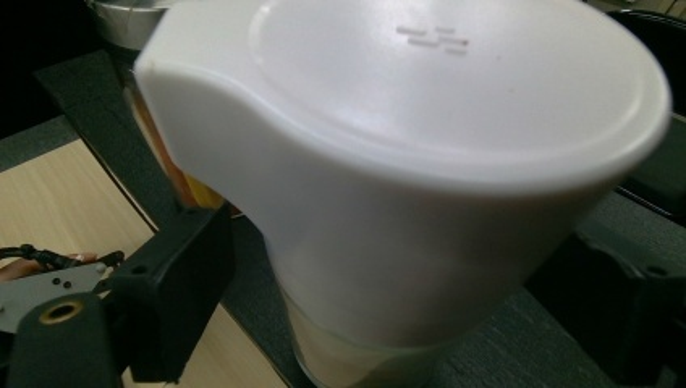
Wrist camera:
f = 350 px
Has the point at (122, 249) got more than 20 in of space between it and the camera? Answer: no
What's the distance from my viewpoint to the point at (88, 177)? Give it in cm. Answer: 48.1 cm
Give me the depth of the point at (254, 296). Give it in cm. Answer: 16.6 cm
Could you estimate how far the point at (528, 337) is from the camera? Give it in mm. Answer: 158 mm
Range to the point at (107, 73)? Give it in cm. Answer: 27.6 cm
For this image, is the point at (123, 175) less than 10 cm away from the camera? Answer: no
